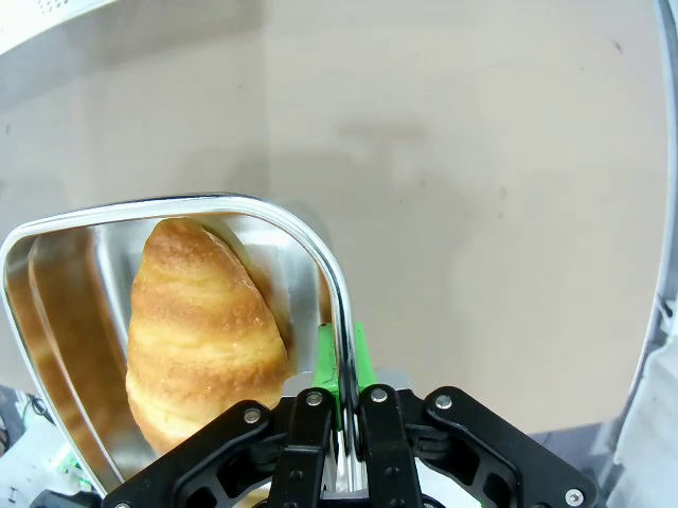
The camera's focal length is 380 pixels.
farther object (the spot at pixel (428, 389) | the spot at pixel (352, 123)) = The spot at pixel (428, 389)
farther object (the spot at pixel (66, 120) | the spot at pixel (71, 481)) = The spot at pixel (71, 481)
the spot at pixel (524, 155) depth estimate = 0.329m
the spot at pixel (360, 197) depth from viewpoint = 0.350m
